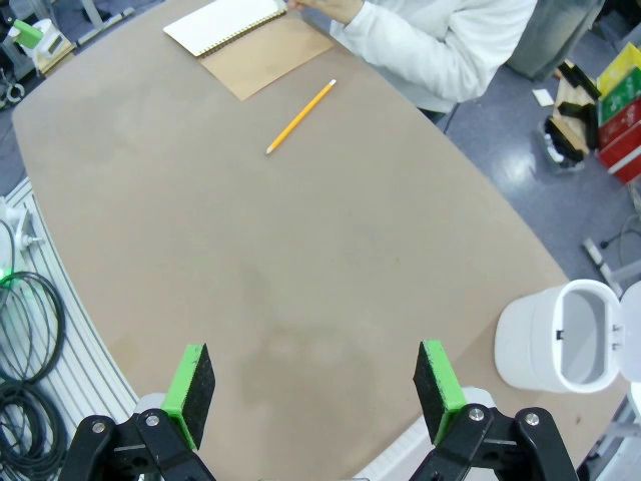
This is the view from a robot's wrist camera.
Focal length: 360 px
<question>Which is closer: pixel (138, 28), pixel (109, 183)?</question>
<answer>pixel (109, 183)</answer>
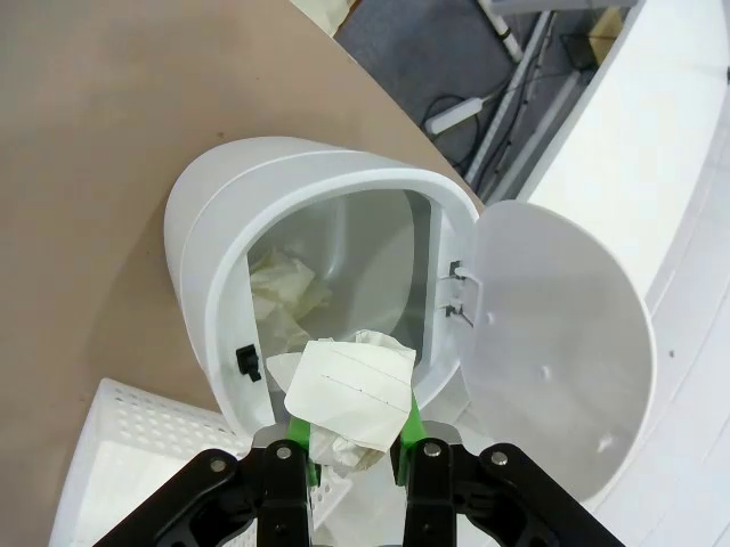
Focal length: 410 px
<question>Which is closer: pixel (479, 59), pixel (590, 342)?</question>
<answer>pixel (590, 342)</answer>
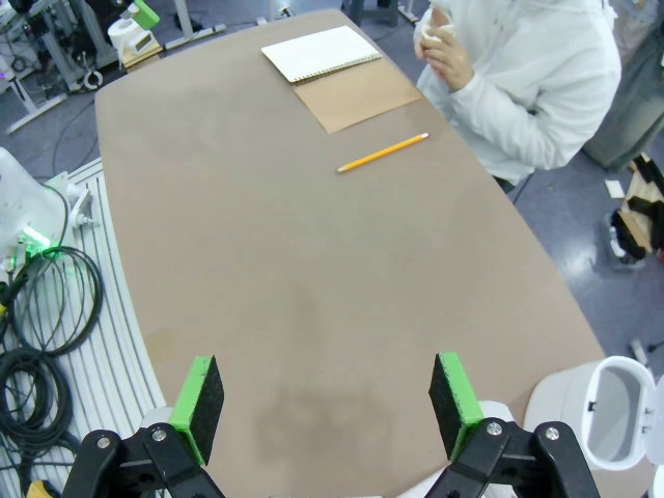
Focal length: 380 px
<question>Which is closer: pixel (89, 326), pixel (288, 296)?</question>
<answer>pixel (288, 296)</answer>
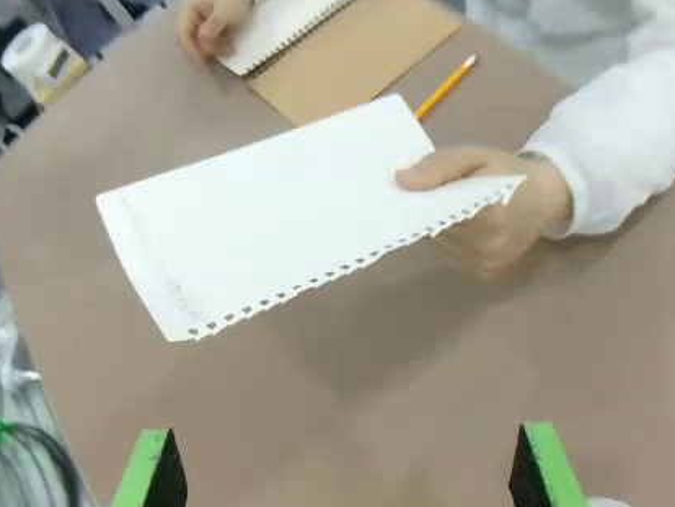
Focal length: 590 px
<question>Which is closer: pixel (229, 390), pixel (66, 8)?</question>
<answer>pixel (229, 390)</answer>
